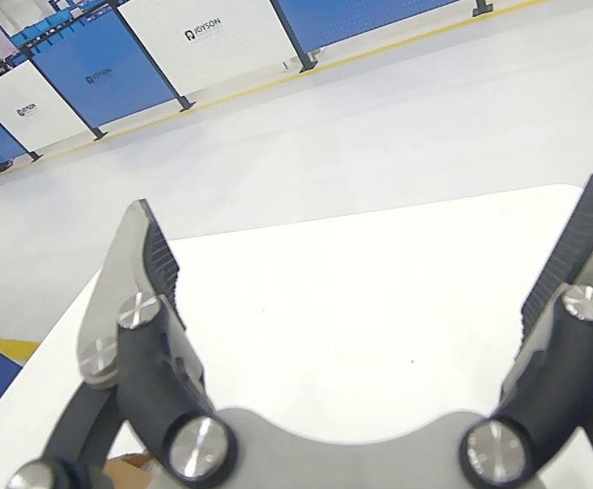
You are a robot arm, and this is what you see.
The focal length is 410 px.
far object pixel (410, 325) vs pixel (11, 188) ... pixel (11, 188)
range to the table at (339, 299) ... 1.9 feet
front-most of pixel (44, 241), pixel (33, 150) ... pixel (44, 241)
deeper object, pixel (466, 86) vs pixel (392, 62) ... pixel (392, 62)
direct distance the table at (339, 299)–pixel (466, 86) ... 6.4 feet
